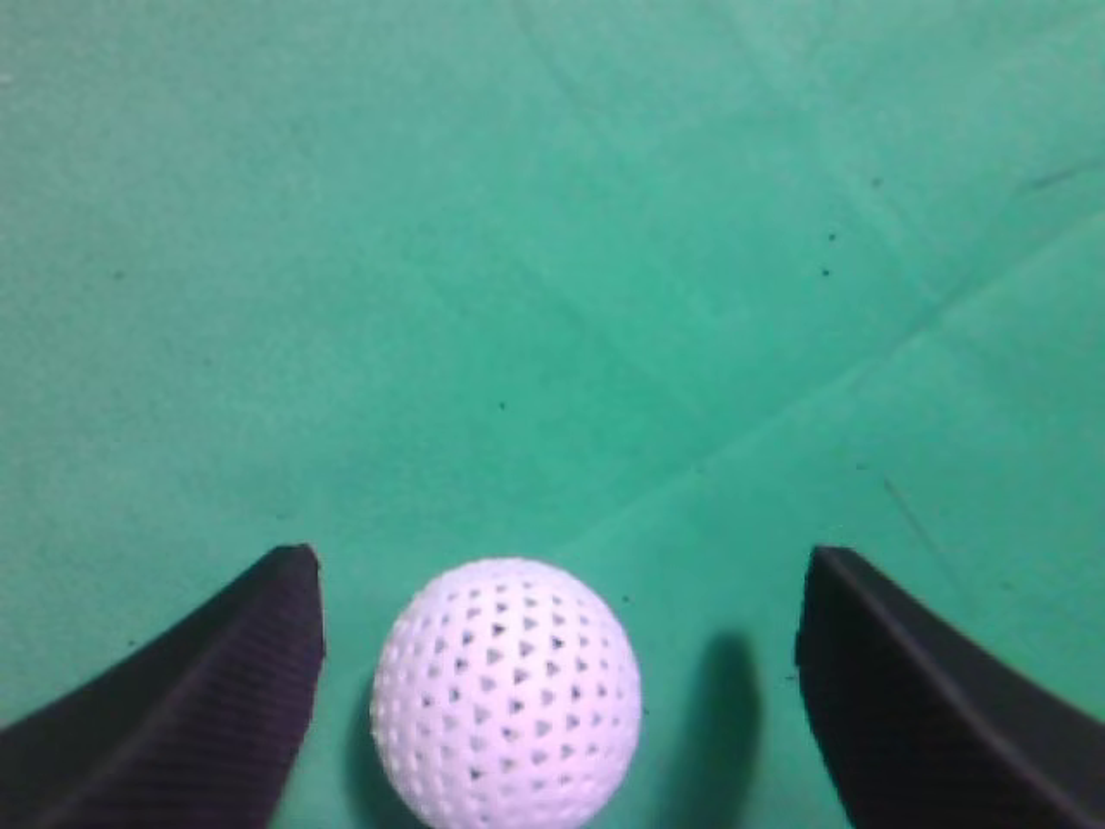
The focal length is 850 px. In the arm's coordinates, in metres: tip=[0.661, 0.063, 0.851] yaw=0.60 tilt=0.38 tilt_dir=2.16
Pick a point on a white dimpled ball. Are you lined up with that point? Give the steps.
White dimpled ball: at (508, 683)
Spot straight below the gripper: (568, 608)
Offset right in the picture: about -0.008 m
Offset up in the picture: about -0.008 m
Picture right, in the arm's axes = (cos(yaw), sin(yaw)) = (cos(0.60), sin(0.60)) = (0.825, 0.565)
Picture up, in the arm's axes = (-sin(yaw), cos(yaw)) = (-0.565, 0.825)
Move = offset right * picture right + offset up * picture up = -0.008 * (0.825, 0.565) + (-0.008) * (-0.565, 0.825) = (-0.002, -0.011) m
Target = tip + move = (0.661, 0.063) + (-0.002, -0.011) = (0.659, 0.052) m
Distance to move = sqrt((-0.002)^2 + (-0.011)^2) = 0.011 m
Lined up (within 0.02 m)? 0.011 < 0.02, so yes
